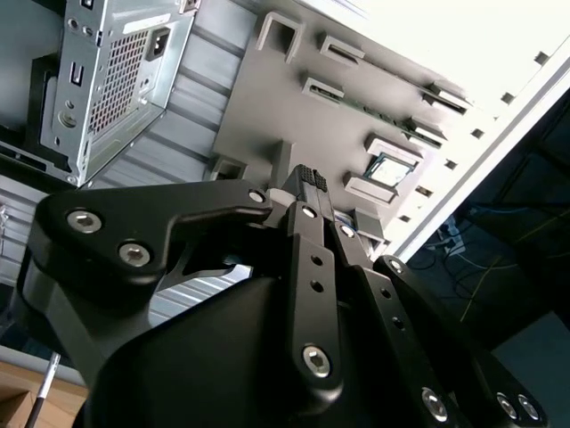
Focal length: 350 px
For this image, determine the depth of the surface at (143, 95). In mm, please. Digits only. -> 313
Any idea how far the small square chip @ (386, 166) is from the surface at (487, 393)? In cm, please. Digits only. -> 29.7
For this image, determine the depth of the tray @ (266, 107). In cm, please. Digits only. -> 34.3
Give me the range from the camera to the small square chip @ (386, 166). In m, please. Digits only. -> 0.358
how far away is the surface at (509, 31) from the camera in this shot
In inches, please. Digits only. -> 11.8
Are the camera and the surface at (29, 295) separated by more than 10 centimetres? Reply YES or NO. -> NO
